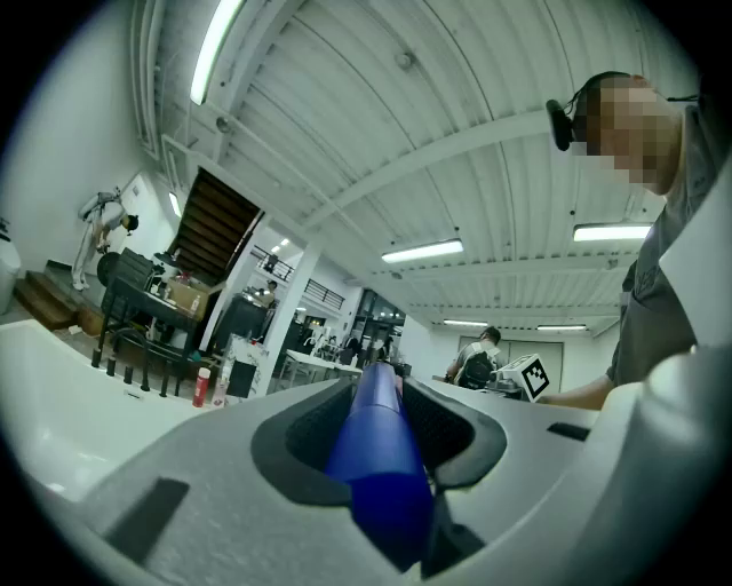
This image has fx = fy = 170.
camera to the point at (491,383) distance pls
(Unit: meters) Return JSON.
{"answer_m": 0.278}

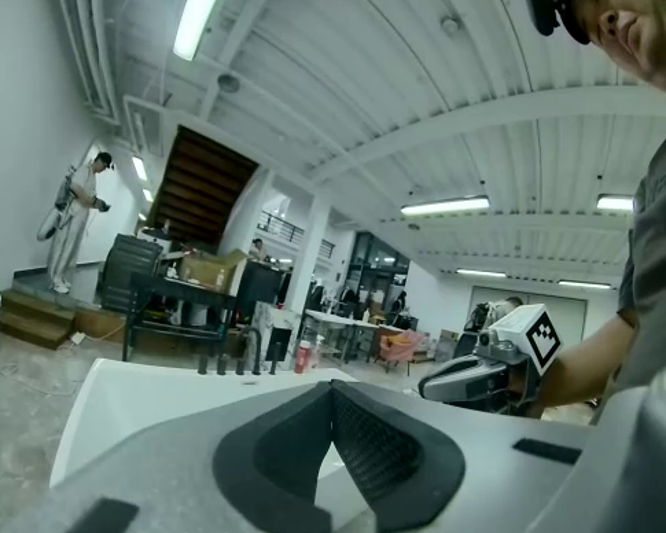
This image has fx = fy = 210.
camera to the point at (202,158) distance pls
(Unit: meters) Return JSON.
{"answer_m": 2.586}

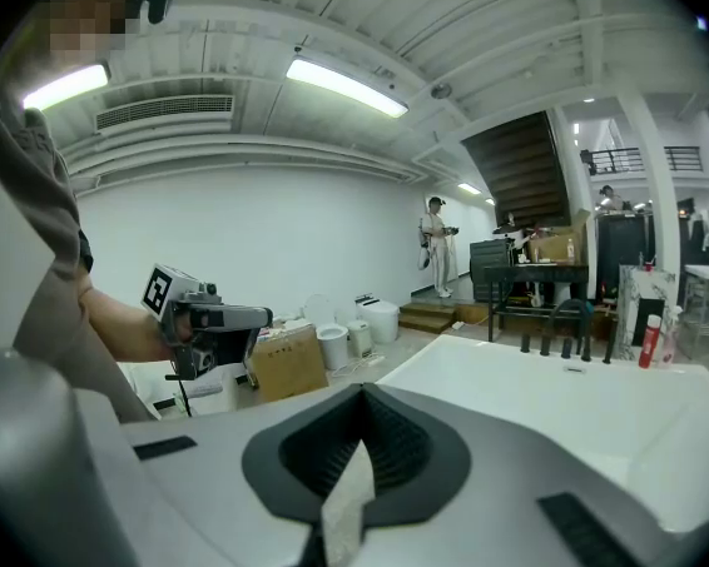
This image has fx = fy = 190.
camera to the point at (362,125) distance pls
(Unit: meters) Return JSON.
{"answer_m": 2.075}

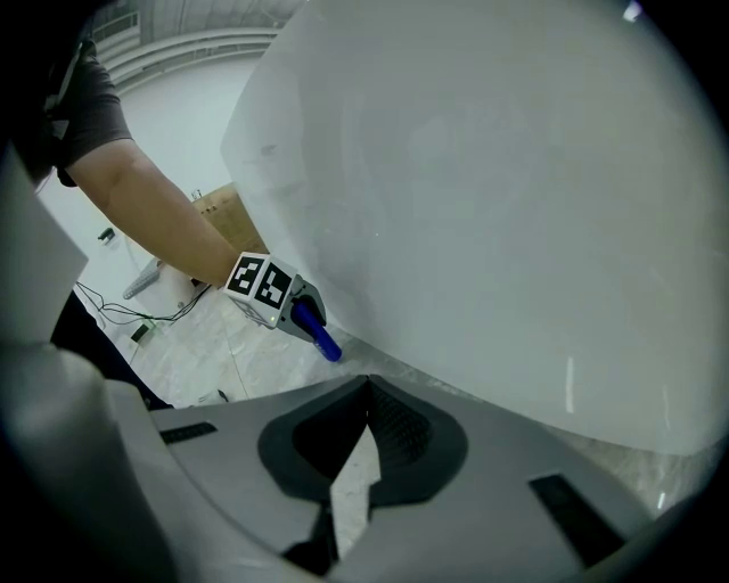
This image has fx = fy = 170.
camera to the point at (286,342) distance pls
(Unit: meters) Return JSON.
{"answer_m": 0.517}

